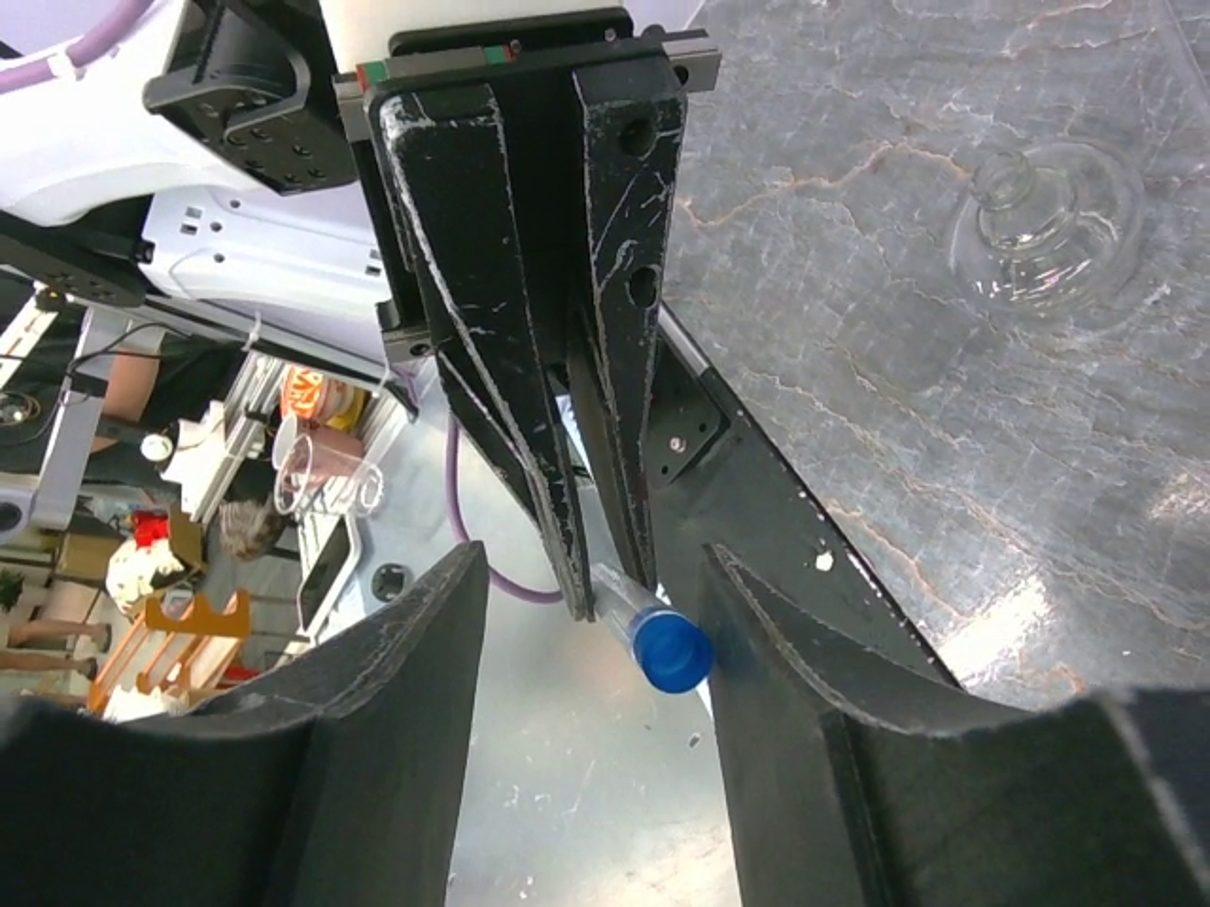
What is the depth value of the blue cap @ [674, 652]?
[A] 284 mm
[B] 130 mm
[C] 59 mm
[B]

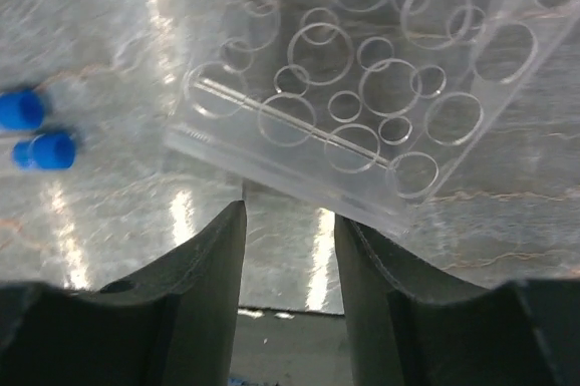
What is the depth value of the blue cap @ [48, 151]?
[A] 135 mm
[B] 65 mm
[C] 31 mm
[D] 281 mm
[A]

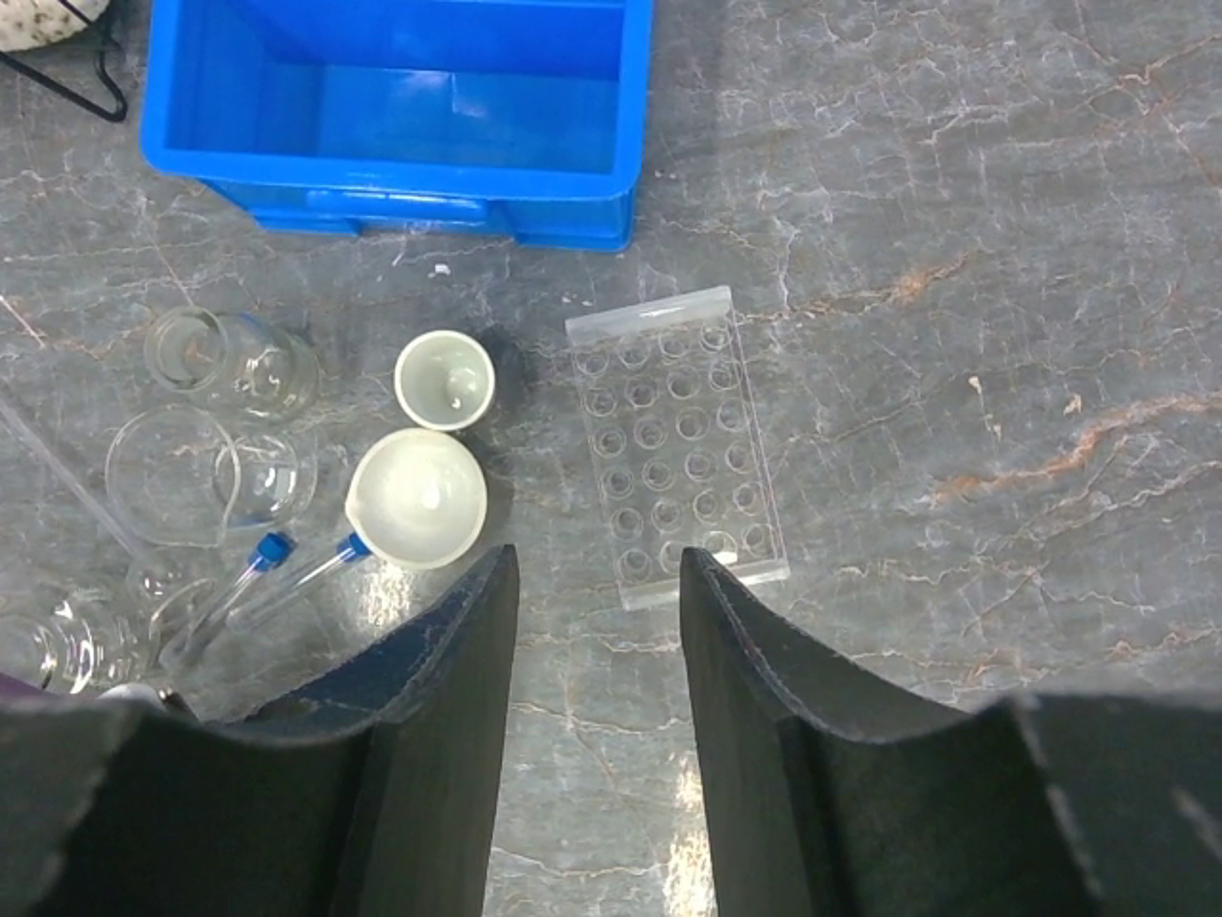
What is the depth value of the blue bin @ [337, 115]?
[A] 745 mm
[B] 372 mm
[B]

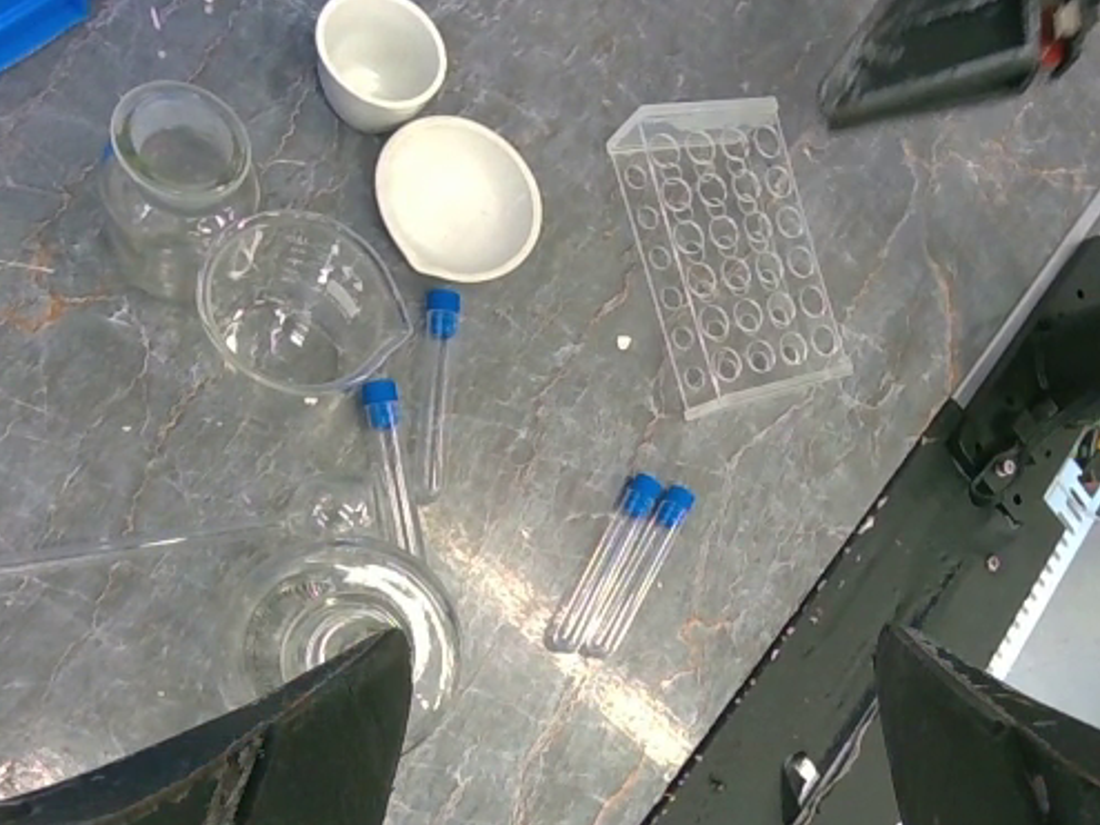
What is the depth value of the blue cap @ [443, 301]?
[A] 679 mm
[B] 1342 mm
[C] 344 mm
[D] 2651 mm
[C]

